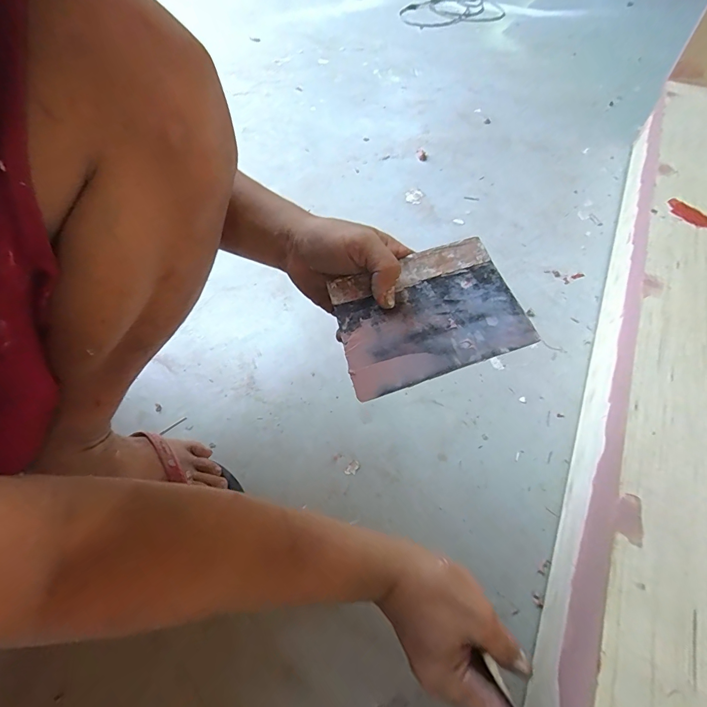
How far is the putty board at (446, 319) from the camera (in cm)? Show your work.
Edges: (341, 343), (508, 287)
Actual span: about 13.2 cm
Apparent span = sqrt((508 - 341)^2 + (343 - 287)^2) = 176 px
Focal length: about 390 px
Distance from the camera = focal length * actual span / apparent span = 390 * 13.2 / 176 = 29.2 cm
